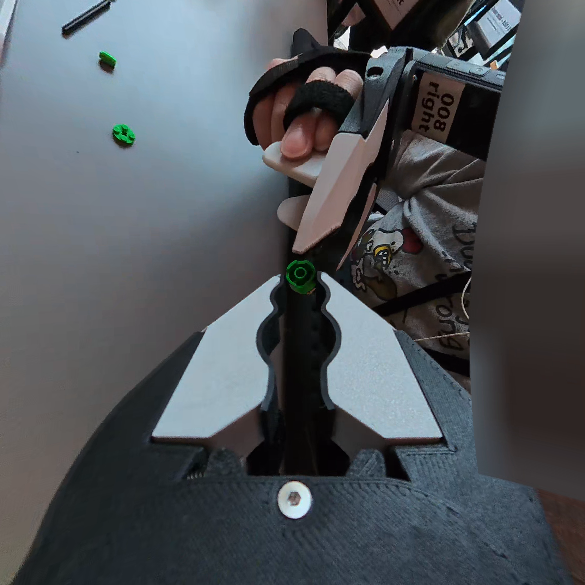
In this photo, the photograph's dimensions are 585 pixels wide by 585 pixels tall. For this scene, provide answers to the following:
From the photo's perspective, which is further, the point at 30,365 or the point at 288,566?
the point at 30,365

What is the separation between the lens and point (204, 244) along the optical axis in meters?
0.276

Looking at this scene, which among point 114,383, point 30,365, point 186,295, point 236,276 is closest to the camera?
point 30,365

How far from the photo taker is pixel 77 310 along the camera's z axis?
0.672 feet

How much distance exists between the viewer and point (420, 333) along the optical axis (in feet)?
0.966

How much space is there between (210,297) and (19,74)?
0.207m

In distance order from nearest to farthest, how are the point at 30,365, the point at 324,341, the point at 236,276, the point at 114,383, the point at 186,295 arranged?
the point at 324,341 < the point at 30,365 < the point at 114,383 < the point at 186,295 < the point at 236,276

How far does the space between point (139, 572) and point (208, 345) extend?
5.5 centimetres

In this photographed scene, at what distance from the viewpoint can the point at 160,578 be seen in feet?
0.135

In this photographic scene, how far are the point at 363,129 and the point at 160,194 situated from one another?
0.636 feet

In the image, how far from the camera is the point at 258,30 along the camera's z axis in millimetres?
398

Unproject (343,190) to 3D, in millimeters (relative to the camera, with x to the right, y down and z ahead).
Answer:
(26, -50, 142)

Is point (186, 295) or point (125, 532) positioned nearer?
point (125, 532)

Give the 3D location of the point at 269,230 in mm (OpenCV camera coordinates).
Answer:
(-26, -70, 330)

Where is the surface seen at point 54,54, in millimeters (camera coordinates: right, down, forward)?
(-185, -184, 235)

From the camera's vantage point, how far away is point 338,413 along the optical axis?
6.8 centimetres

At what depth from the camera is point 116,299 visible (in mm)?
221

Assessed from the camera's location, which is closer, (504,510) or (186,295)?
(504,510)

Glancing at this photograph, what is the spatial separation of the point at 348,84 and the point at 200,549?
0.219 metres

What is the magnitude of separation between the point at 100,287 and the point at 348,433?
0.219m

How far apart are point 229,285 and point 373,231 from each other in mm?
200

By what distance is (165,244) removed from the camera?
0.831ft

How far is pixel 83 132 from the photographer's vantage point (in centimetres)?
23.5
